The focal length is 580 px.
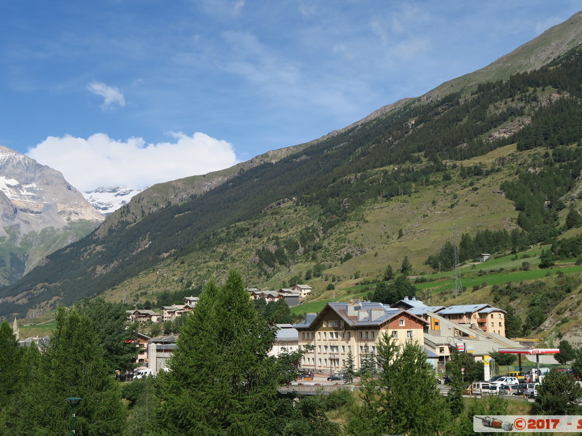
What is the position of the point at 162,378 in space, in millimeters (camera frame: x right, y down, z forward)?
(-9520, 11917, 43216)

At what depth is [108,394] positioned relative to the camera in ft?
167

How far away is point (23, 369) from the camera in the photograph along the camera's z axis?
73369mm

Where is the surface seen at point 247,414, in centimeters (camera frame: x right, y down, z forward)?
(-270, 1236, 3665)

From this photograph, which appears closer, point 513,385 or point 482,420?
point 482,420

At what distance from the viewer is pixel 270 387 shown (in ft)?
127

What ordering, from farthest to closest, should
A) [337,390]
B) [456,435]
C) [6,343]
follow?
1. [6,343]
2. [337,390]
3. [456,435]

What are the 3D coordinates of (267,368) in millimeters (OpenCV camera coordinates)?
(-1581, 10076, 38975)

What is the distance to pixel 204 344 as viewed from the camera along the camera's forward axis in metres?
39.2

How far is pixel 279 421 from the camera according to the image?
3898cm

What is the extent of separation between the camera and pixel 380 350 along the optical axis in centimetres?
3491

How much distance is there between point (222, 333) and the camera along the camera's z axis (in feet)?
132

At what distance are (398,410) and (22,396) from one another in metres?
44.5

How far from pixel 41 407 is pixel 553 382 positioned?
41.8 metres

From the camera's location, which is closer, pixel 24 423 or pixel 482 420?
pixel 482 420

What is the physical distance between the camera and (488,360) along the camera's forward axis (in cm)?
7256

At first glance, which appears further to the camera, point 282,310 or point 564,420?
point 282,310

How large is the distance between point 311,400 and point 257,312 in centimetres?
886

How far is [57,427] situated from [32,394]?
255 inches

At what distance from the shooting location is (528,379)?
219 ft

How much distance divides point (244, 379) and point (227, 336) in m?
3.22

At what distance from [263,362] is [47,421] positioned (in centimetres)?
2266

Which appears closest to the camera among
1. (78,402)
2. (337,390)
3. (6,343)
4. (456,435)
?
(456,435)
